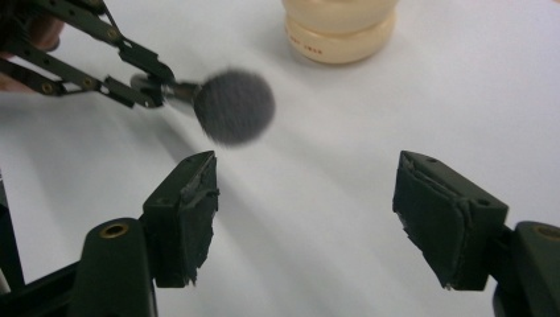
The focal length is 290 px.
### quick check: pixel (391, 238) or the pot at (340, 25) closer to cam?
pixel (391, 238)

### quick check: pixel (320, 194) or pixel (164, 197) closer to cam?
pixel (164, 197)

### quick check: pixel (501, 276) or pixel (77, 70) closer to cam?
pixel (501, 276)

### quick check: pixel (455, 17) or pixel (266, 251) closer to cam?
pixel (266, 251)

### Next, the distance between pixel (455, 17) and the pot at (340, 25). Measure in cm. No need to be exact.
14

